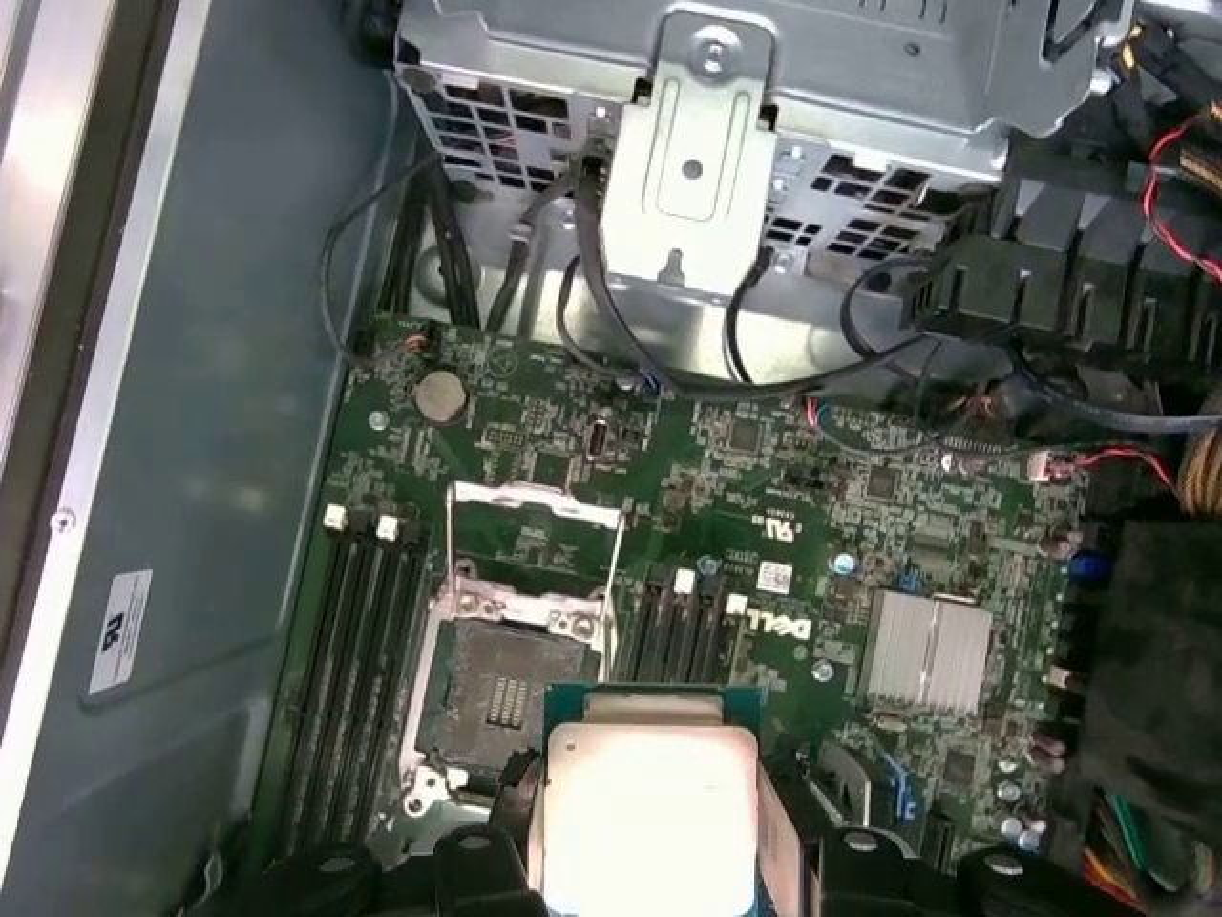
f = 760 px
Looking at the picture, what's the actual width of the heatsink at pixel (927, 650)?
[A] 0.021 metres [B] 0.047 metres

[B]

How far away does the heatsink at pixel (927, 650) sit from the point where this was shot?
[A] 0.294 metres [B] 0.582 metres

[A]

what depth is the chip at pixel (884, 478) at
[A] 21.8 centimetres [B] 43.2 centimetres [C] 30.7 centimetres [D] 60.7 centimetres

[C]

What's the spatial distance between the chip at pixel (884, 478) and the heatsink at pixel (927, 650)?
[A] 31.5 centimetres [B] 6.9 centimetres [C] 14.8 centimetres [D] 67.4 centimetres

[B]

